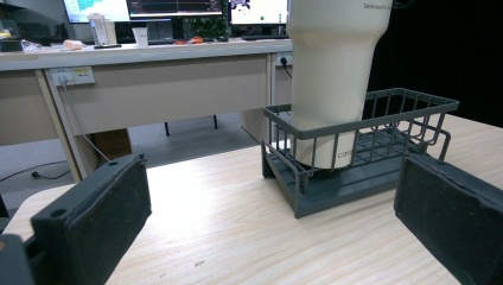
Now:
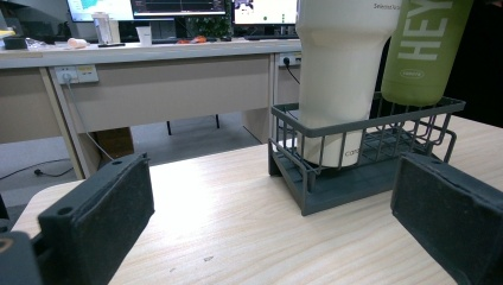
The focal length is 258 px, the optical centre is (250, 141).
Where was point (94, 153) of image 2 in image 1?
[91, 155]
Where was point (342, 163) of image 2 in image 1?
[335, 164]
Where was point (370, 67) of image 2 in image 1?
[362, 67]
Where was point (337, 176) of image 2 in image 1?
[331, 177]
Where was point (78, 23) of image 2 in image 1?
[75, 24]
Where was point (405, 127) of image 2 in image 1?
[399, 127]
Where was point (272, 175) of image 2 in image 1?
[266, 177]
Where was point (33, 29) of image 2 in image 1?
[30, 30]
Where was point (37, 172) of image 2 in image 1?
[34, 175]
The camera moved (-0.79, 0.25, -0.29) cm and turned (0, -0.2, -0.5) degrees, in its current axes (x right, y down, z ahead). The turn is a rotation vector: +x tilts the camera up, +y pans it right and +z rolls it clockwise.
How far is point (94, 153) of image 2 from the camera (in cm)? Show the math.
Match in image 1: (91, 155)
Lens distortion: small
With the camera's turn undone = (91, 155) rotated by (0, 0.2, 0.5) degrees = (92, 154)
Parallax in x = 92 - 94 = -2 px, too small to triangulate
Estimated depth ≈ 155.9 cm
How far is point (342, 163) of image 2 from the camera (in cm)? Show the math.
Match in image 1: (335, 164)
Lens distortion: small
With the camera's turn undone = (335, 164) rotated by (0, 0.2, 0.5) degrees = (336, 165)
Parallax in x = 336 - 342 = -6 px, too small to triangulate
Estimated depth ≈ 28.5 cm
